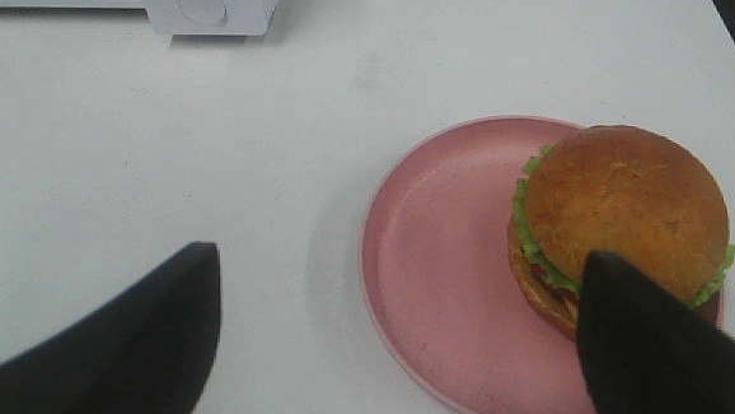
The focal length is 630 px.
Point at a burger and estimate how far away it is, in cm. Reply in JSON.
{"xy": [621, 223], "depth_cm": 30.5}
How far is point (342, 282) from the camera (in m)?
0.391
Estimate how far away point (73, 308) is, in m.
0.383
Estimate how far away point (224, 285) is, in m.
0.390
